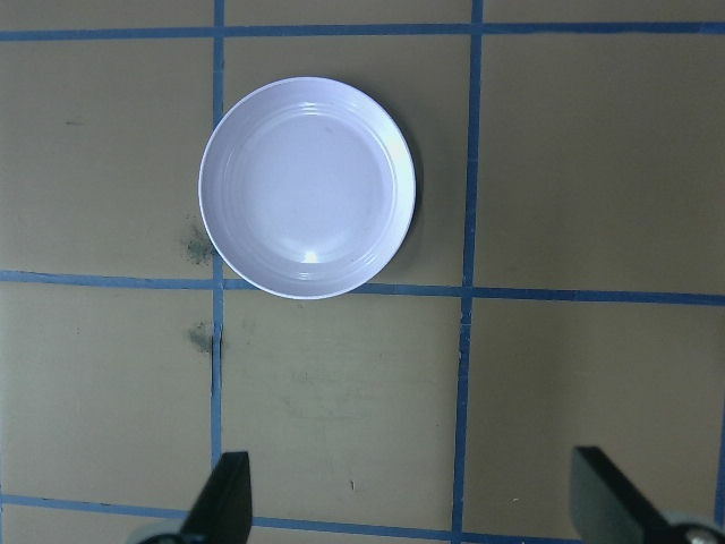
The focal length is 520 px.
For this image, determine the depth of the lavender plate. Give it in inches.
19.6
